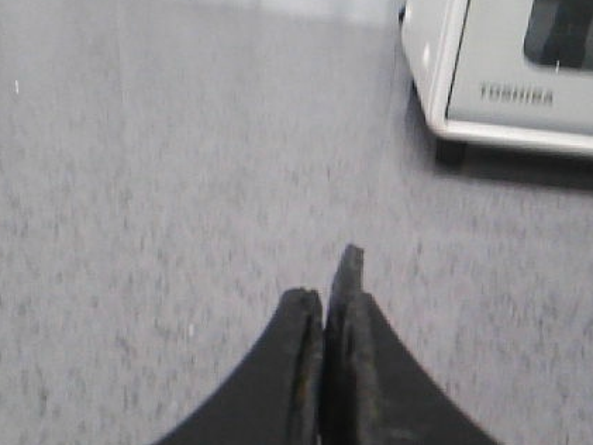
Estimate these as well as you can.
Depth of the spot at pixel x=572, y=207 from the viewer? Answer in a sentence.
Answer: The range from the camera to the spot at pixel x=572, y=207 is 372 mm.
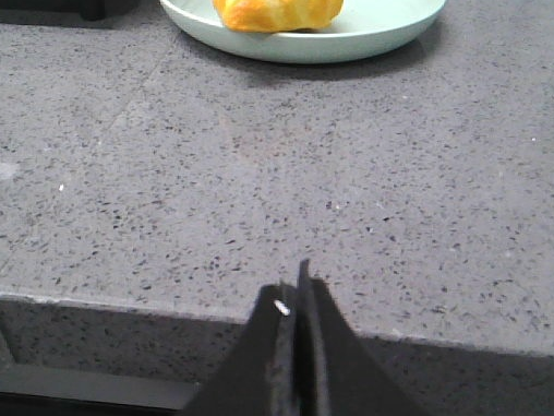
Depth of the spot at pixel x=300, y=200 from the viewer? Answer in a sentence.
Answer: The range from the camera to the spot at pixel x=300, y=200 is 222 mm.
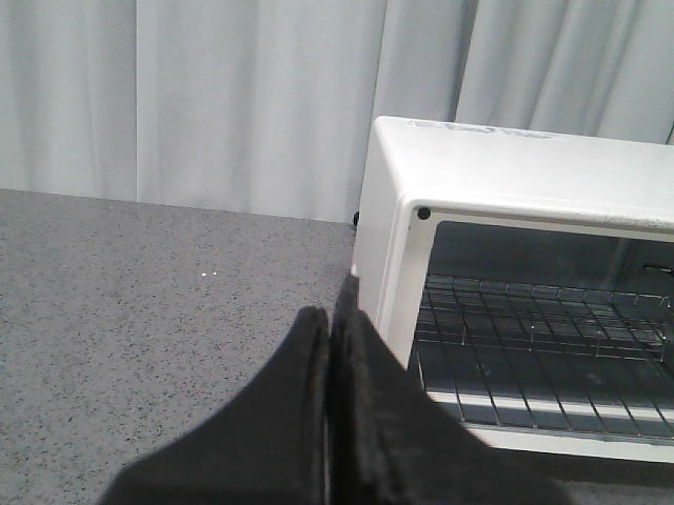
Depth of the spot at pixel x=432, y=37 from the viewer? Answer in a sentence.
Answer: The range from the camera to the spot at pixel x=432, y=37 is 644 mm.
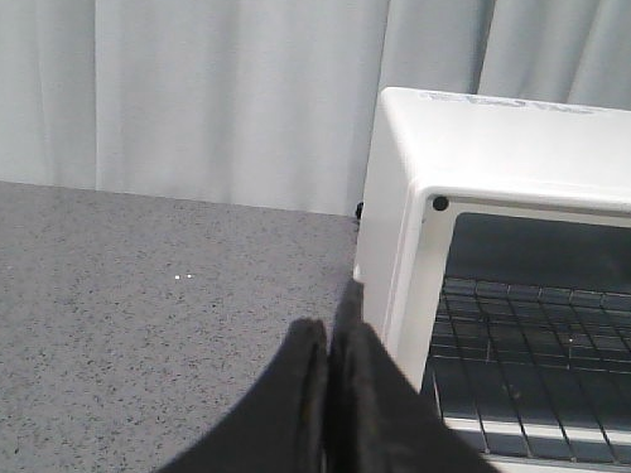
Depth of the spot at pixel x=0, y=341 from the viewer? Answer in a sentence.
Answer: The range from the camera to the spot at pixel x=0, y=341 is 483 mm.
